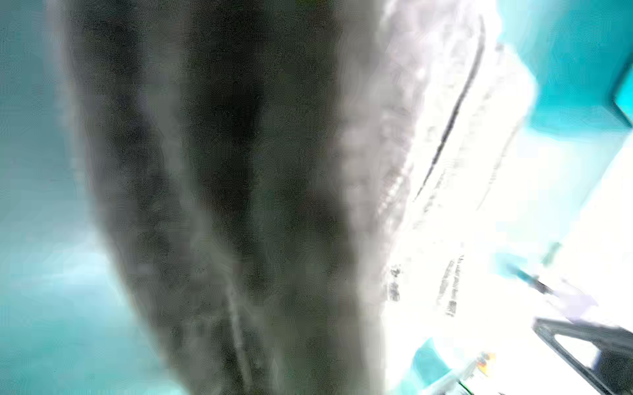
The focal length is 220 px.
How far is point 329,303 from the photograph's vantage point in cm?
11.4

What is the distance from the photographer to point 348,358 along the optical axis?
0.11 meters

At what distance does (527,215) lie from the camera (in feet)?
0.89

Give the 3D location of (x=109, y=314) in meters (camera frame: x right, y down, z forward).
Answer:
(-0.091, 0.051, 0.099)

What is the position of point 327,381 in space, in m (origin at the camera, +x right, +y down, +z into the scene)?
(0.004, 0.047, 0.059)

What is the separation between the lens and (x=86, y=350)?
0.324ft

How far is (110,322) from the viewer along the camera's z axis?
0.10m

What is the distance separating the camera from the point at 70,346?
0.313 ft

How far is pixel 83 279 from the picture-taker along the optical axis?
8.9 cm

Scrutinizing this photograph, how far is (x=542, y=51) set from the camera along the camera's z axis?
14.7 cm

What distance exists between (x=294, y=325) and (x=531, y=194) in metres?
0.30

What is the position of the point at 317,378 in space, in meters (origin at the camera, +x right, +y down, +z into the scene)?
(0.001, 0.063, 0.080)

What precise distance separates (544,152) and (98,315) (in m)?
0.36

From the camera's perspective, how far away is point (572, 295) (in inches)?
16.55
